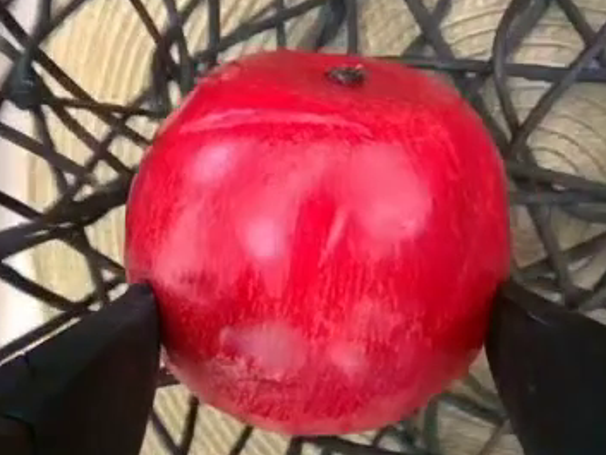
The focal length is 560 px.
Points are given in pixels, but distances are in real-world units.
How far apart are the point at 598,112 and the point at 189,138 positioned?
10.8 cm

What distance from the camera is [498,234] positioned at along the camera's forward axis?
105mm

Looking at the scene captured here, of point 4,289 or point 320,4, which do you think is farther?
point 4,289

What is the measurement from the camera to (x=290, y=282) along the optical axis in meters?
0.093

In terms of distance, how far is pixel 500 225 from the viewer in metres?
0.105

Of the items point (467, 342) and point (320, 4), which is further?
point (320, 4)

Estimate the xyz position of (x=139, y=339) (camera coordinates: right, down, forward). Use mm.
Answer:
(-27, 19, 92)

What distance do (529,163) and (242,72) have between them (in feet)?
0.282

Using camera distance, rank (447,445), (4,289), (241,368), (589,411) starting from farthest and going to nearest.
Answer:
(4,289), (447,445), (241,368), (589,411)

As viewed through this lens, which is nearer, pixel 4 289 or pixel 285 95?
pixel 285 95

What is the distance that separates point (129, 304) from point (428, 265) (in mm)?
51

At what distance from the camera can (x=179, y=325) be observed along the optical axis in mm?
101

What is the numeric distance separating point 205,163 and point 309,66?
30 mm

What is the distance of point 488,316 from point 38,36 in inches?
4.65

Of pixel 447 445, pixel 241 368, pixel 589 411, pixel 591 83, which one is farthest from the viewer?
pixel 447 445

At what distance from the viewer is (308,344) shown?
0.095 m

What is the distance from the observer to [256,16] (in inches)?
6.23

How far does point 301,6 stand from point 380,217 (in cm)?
9.5

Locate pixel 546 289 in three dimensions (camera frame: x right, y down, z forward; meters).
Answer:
(0.066, 0.017, 0.156)

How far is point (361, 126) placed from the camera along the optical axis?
9.5cm

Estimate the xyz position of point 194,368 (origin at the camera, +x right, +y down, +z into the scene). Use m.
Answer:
(-0.020, 0.026, 0.103)

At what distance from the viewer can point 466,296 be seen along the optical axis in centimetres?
9.9

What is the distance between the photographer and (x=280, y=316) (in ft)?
0.311
